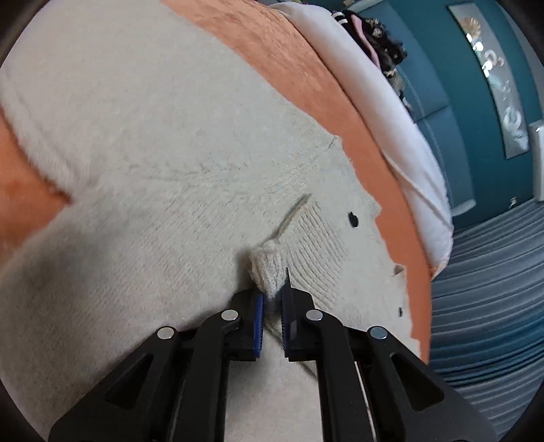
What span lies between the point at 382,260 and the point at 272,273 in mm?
220

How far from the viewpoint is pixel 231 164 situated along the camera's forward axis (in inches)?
4.45

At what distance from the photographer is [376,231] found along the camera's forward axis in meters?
0.26

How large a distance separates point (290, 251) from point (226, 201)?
1.77 inches

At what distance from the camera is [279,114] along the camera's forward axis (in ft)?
0.55

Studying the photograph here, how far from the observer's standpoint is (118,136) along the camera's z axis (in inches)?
2.68

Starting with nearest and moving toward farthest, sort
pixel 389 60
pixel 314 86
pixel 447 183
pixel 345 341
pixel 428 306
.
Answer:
1. pixel 345 341
2. pixel 314 86
3. pixel 389 60
4. pixel 428 306
5. pixel 447 183

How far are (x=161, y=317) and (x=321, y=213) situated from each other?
0.13m

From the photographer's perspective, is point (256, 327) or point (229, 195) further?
point (229, 195)

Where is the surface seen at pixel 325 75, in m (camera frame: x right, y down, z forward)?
(0.130, -0.352, 0.402)

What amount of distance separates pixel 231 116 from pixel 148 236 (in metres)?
0.09

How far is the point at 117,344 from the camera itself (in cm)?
4.9

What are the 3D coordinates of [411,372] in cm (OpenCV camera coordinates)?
(4.4, 4.7, 4.1)

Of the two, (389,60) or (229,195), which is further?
(389,60)

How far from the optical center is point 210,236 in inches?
3.66

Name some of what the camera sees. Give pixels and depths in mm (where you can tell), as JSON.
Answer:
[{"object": "small black button", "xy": [353, 219], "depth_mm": 203}, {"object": "cream fluffy knitted cardigan", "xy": [143, 143], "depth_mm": 77}, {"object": "teal upholstered headboard", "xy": [442, 78]}]

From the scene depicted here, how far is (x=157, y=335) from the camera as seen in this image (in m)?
0.06

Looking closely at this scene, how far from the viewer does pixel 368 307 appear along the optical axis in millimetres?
187
